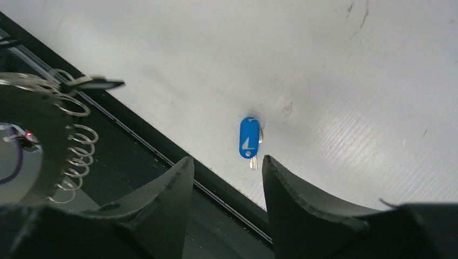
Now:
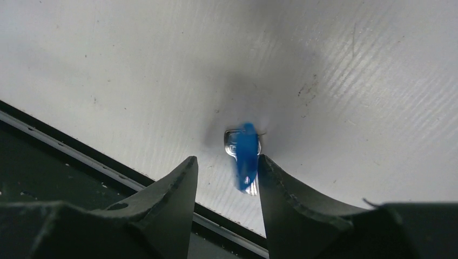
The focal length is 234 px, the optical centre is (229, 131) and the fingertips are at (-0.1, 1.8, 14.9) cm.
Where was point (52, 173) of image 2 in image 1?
[122, 148]
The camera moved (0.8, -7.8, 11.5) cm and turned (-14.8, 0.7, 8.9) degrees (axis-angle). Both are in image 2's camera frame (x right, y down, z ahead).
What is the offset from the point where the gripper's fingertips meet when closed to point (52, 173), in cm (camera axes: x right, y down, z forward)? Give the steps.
Same point in image 1: (122, 148)
Lens distortion: small
Corrected for the turn = (122, 148) rotated by (14.8, -0.7, -8.9) degrees = (117, 104)
Shift in y = 104 − 173 = -69 px
Pixels from centre = 104 − 131 = -27 px
Depth = (focal length × move down − pixels from centre × move ahead) ÷ shift = (234 × (-7.8) − (-27) × 11.5) ÷ (-69) = (-1825.2 − (-310.5)) ÷ (-69) = -1514.7 ÷ (-69) = 22.0 cm
Right of the camera ≈ -16.9 cm
Down from the camera ≈ 4.0 cm
Offset = (right, down, depth) − fingertips = (-16.9, 4.0, 22.0) − (-0.1, 1.8, 14.9) = (-16.8, 2.2, 7.1) cm
Between the fingers? no
